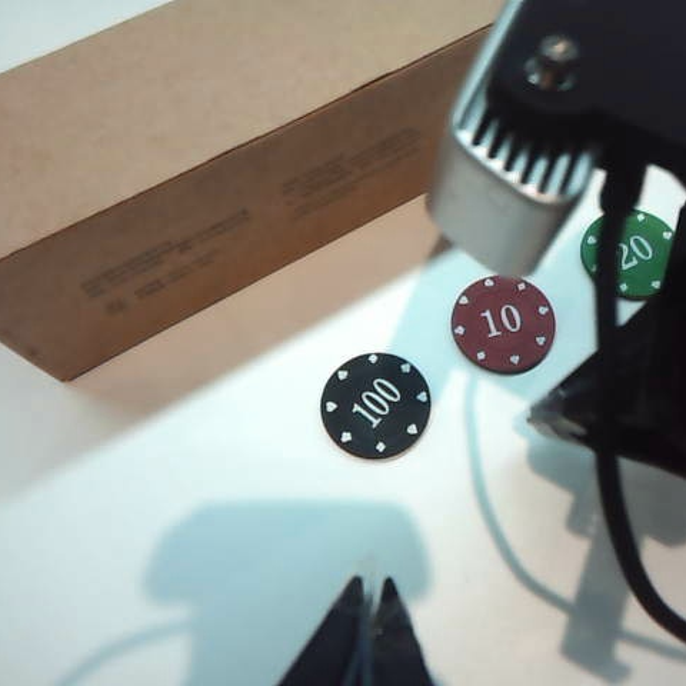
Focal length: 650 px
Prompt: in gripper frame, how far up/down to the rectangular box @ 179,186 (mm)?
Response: Up 29 mm

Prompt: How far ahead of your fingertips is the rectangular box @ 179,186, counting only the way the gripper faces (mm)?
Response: 118 mm

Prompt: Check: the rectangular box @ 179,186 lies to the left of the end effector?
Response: Yes

